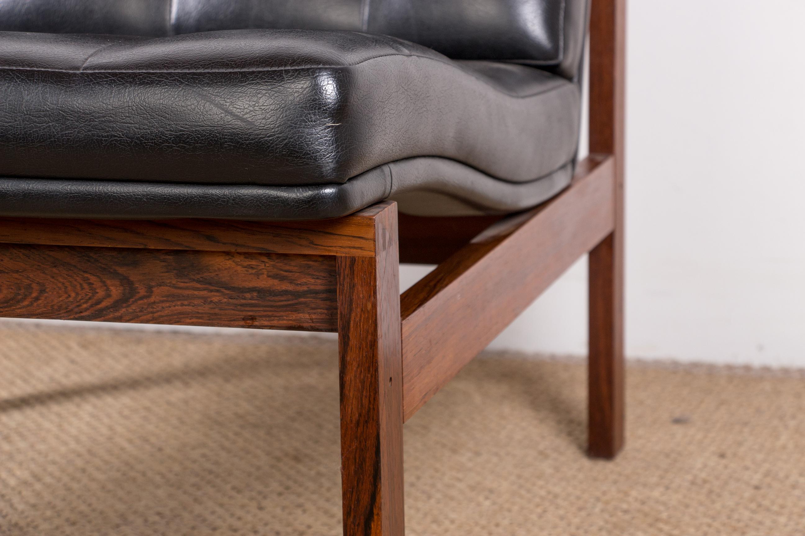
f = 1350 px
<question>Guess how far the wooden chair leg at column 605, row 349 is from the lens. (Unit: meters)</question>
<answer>Roughly 1.41 m</answer>
